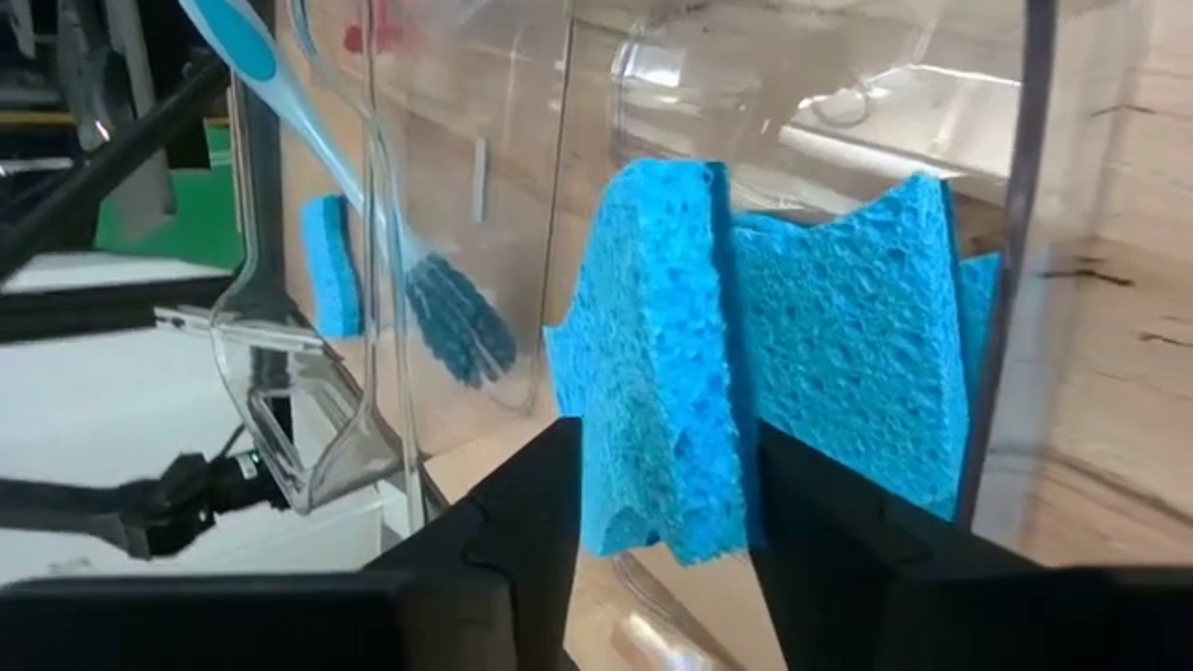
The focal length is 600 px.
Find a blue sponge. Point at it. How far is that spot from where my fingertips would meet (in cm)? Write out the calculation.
Where the fingertips would meet: at (666, 437), depth ~ 10.9 cm
Blue sponge: at (325, 226), depth ~ 43.5 cm
Ahead = object depth - fingertip depth = 43.5 - 10.9 = 32.6 cm
Right of the fingertips ~ -21.6 cm
Down from the fingertips ~ -9.7 cm
Total distance = sqrt(ahead**2 + right**2 + down**2) = sqrt(32.6**2 + (-21.6)**2 + (-9.7)**2) = 40.3 cm
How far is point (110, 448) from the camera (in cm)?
274.2
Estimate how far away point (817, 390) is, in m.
0.128
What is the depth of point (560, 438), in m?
0.093
